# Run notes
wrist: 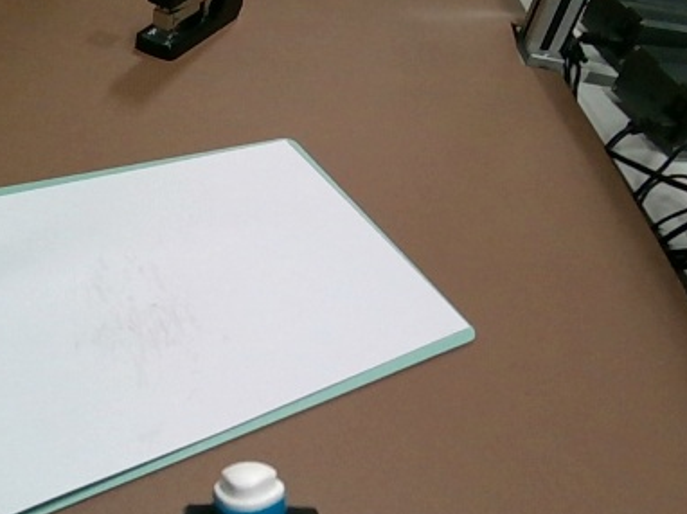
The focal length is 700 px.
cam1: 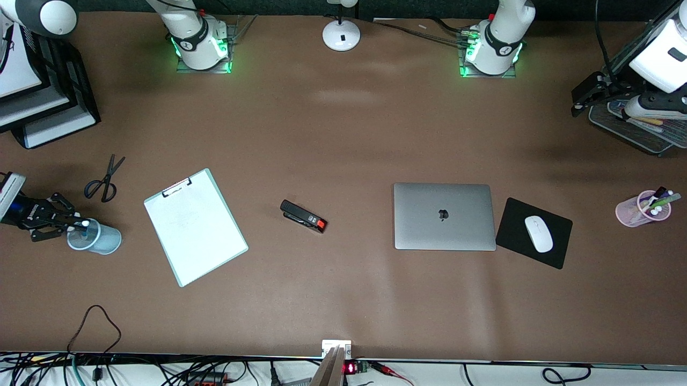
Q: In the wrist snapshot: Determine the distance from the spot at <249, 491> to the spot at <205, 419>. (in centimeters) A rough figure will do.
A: Close to 20 centimeters.
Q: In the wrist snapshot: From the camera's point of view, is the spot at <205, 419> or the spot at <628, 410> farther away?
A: That's the spot at <628, 410>.
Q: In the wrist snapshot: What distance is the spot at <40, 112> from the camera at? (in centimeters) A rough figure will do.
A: Close to 50 centimeters.
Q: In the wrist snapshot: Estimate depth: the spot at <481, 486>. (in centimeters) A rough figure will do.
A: About 34 centimeters from the camera.
